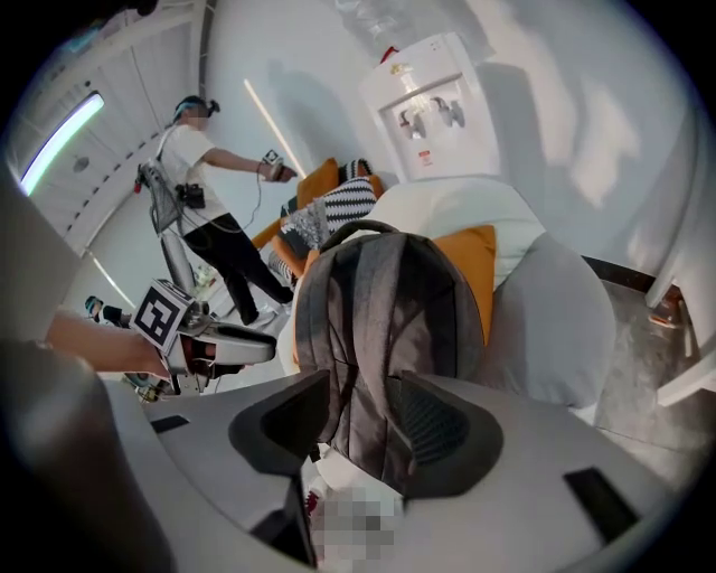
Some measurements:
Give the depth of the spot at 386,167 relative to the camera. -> around 30.3 inches
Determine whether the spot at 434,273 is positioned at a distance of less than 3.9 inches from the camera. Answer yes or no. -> no
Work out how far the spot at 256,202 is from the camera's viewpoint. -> around 85.1 inches
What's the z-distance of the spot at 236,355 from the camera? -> around 7.1 inches
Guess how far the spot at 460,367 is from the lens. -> around 6.7 inches
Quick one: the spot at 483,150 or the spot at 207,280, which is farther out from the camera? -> the spot at 207,280
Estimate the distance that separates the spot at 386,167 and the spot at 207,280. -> around 105.6 inches
